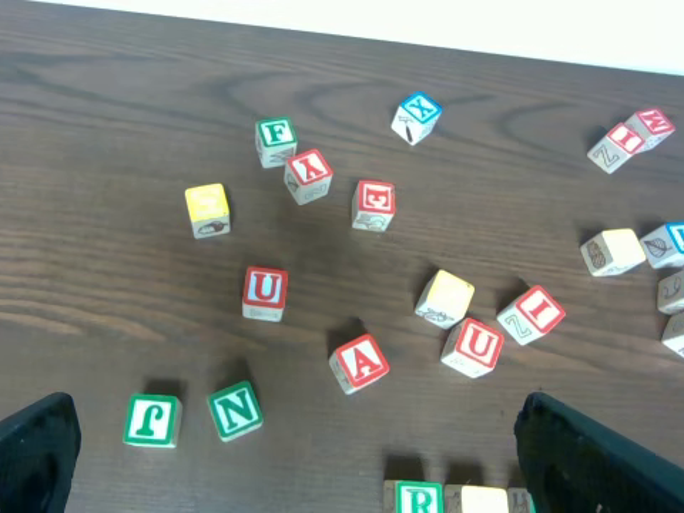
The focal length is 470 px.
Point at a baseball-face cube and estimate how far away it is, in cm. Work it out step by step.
Pixel: (308, 171)
Opposite edges: (298, 156), (318, 197)
Size in the image = √((318 - 298)² + (197 - 156)²) = 46 px
Physical size ≈ 3.8 cm
Depth = focal length · physical size / size in the image = 470 · 3.8 / 46 = 38.8 cm
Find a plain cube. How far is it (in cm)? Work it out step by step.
Pixel: (612, 251)
Opposite edges: (603, 233), (621, 273)
Size in the image = √((621 - 603)² + (273 - 233)²) = 44 px
Physical size ≈ 3.7 cm
Depth = focal length · physical size / size in the image = 470 · 3.7 / 44 = 39.5 cm
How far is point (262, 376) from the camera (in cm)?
34.0
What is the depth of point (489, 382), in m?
0.353
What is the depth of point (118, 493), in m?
0.300
